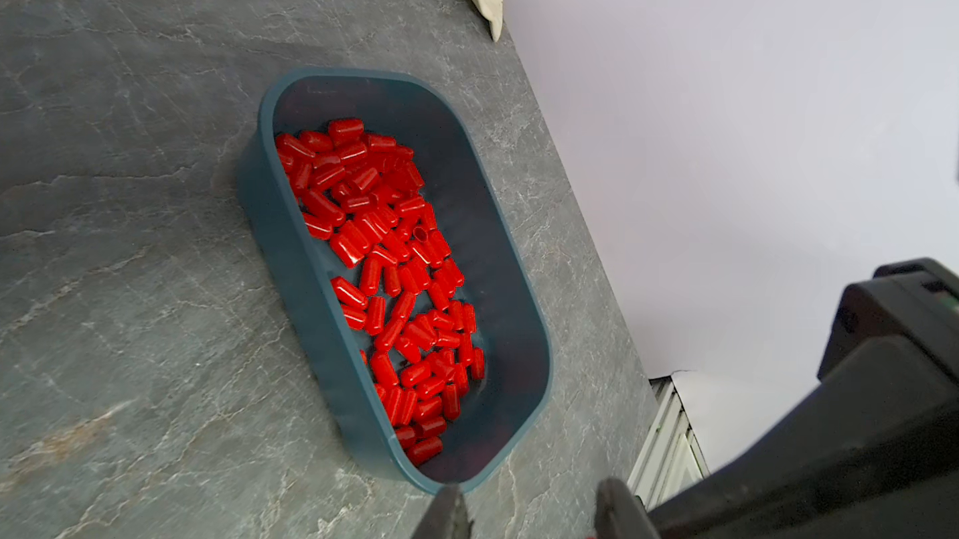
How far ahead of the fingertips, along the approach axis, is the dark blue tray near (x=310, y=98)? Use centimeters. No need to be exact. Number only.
22
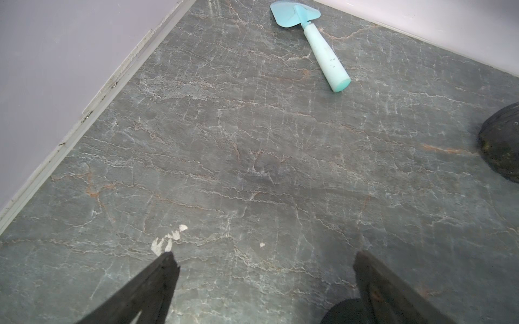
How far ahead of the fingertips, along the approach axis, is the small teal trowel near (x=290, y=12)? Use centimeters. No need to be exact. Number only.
29
